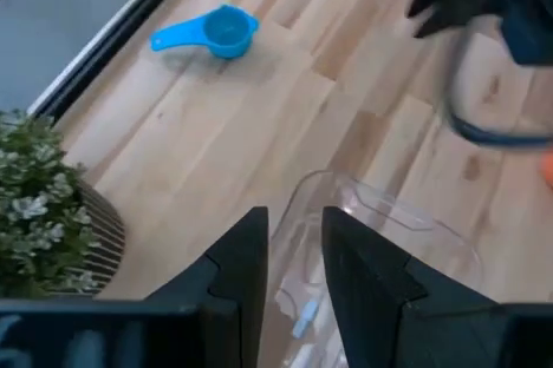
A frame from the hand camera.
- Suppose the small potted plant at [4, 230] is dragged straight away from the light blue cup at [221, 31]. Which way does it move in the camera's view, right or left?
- left
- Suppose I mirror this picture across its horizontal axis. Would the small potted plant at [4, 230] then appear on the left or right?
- left
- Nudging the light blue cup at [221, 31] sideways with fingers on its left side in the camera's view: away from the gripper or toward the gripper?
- toward the gripper
